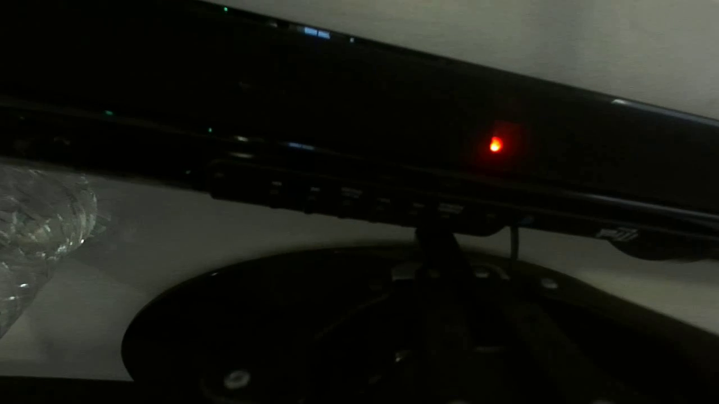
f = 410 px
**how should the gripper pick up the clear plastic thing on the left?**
Grip it gently, since it looks thin and could crumple.

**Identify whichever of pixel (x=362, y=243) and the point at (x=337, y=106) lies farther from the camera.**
pixel (x=362, y=243)

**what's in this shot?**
A dim, tilted close-up of the lower edge of a glossy black screen-like device with a glowing red light, above a dark rounded base, with some clear crinkled plastic at the left.

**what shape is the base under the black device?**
rounded, like a flat oval

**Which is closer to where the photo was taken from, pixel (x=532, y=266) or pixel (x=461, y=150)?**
pixel (x=461, y=150)

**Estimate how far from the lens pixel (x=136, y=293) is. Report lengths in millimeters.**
around 270 millimetres

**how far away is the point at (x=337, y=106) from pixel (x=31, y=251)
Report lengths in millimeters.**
around 166 millimetres

